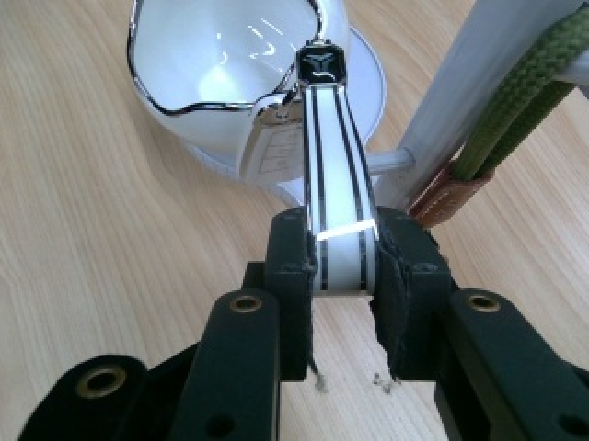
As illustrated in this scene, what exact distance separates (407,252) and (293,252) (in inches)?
0.94

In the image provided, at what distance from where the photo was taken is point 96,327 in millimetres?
247

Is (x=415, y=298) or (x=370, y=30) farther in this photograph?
(x=370, y=30)

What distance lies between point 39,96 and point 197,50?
132 mm

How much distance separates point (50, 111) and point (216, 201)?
0.486 feet

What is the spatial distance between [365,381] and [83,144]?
0.840ft

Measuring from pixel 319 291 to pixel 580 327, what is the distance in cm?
25.4

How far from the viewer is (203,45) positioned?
0.28 metres

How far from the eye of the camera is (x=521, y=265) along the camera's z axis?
273mm

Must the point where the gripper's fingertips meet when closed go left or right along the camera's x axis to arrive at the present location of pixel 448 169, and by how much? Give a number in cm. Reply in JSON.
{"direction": "right", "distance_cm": 4.0}

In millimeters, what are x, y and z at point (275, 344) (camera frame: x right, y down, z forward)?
(-3, 20, 63)

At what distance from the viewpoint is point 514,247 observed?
27.8 cm

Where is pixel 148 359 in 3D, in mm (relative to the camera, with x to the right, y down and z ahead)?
(-87, 83, 241)

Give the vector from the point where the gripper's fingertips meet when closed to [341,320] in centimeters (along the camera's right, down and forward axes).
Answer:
(1.7, 5.6, 14.2)

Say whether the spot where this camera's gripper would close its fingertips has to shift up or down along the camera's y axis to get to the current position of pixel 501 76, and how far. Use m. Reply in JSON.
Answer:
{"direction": "up", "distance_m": 0.045}

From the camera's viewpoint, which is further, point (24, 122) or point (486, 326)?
point (24, 122)

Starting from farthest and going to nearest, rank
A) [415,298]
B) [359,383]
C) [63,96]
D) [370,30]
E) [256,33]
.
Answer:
[370,30], [63,96], [256,33], [359,383], [415,298]

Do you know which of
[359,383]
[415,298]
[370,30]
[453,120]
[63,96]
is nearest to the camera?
[415,298]

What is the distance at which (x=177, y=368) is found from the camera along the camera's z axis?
2.67 inches

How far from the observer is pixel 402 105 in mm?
318

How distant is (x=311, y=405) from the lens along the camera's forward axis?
0.23 meters

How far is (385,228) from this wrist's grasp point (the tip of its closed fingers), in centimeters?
2.0

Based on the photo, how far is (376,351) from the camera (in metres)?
0.25

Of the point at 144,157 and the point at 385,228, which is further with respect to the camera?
the point at 144,157

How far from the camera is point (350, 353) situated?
0.25 meters

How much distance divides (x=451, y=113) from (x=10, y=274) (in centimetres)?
27.5

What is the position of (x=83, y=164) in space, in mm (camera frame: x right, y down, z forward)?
(-150, -40, 290)
